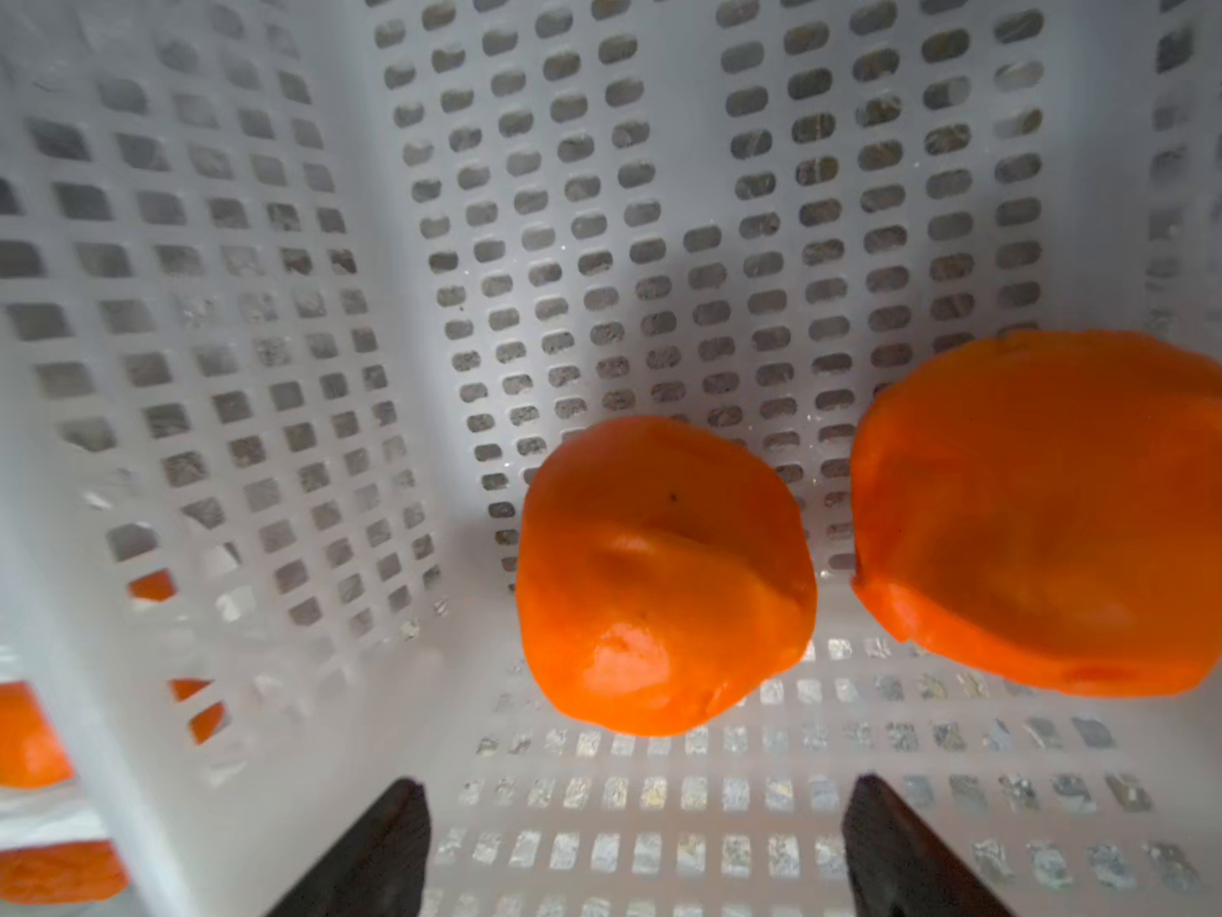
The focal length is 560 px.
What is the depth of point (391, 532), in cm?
18.0
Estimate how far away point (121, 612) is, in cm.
11.8
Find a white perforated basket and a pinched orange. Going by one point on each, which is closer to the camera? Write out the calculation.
White perforated basket: pixel (278, 257), depth ≈ 14.8 cm
Pinched orange: pixel (663, 564), depth ≈ 11.5 cm
Comparison: 11.5 < 14.8
Closer to the camera: pinched orange
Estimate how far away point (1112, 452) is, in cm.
9.4
